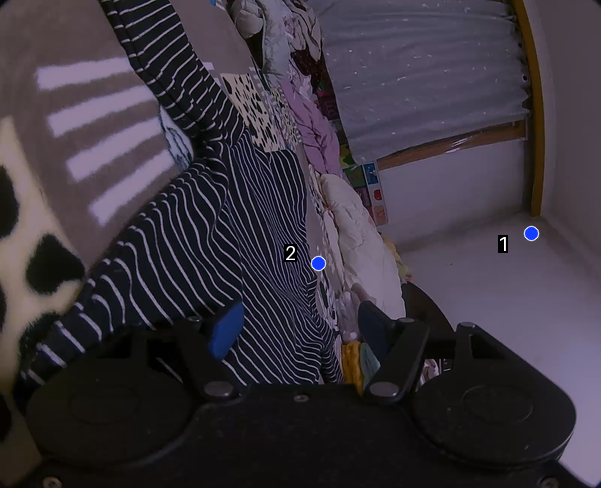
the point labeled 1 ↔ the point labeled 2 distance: 2.2 meters
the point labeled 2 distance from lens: 0.7 meters
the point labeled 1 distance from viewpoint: 1.8 meters
